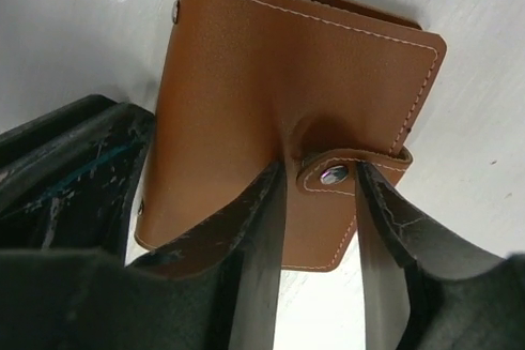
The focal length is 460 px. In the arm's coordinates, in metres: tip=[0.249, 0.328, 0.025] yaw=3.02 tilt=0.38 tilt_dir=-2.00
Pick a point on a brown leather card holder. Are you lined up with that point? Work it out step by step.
Brown leather card holder: pixel (298, 73)
Spot straight below the gripper: (318, 169)
Offset right in the picture ≈ -0.005 m
Offset up in the picture ≈ 0.033 m
Picture right, in the arm's axes = (cos(yaw), sin(yaw)) = (cos(3.02), sin(3.02)) = (-0.993, 0.121)
Picture up, in the arm's axes = (-sin(yaw), cos(yaw)) = (-0.121, -0.993)
Move = offset right × picture right + offset up × picture up = -0.005 × (-0.993, 0.121) + 0.033 × (-0.121, -0.993) = (0.001, -0.033) m
New position = tip + move = (0.249, 0.328) + (0.001, -0.033) = (0.250, 0.295) m
Distance to move = √(0.001² + (-0.033)²) = 0.033 m
Lined up (within 0.02 m)? 0.033 ≥ 0.02, so no
